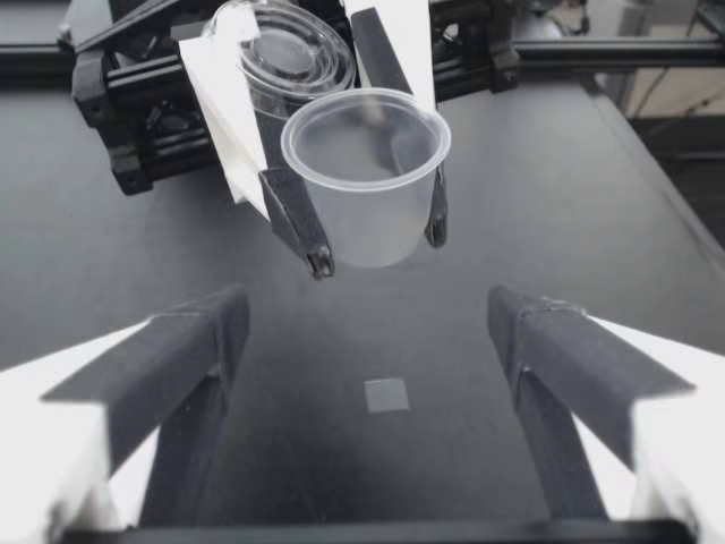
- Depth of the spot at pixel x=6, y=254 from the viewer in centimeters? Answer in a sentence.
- The distance from the camera to the spot at pixel x=6, y=254 comes out to 38.4 centimeters.
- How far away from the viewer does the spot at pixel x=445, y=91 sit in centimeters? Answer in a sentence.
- From the viewpoint of this photo, the spot at pixel x=445, y=91 is 24.3 centimeters away.
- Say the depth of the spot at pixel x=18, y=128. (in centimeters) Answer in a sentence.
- Measured from the camera, the spot at pixel x=18, y=128 is 47.4 centimeters away.
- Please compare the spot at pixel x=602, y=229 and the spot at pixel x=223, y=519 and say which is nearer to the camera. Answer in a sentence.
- Between the spot at pixel x=602, y=229 and the spot at pixel x=223, y=519, the one more in the foreground is the spot at pixel x=223, y=519.
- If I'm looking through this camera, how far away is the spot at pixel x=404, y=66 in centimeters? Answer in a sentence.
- The spot at pixel x=404, y=66 is at a depth of 19.8 centimeters.
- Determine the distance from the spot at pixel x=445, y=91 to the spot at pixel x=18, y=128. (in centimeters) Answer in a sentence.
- Going straight from the spot at pixel x=445, y=91 to the spot at pixel x=18, y=128 covers 35.0 centimeters.
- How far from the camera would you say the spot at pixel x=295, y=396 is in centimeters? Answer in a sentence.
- The distance from the camera to the spot at pixel x=295, y=396 comes out to 32.5 centimeters.
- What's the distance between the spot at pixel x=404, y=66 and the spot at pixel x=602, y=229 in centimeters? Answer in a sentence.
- The segment joining the spot at pixel x=404, y=66 and the spot at pixel x=602, y=229 has a length of 25.9 centimeters.
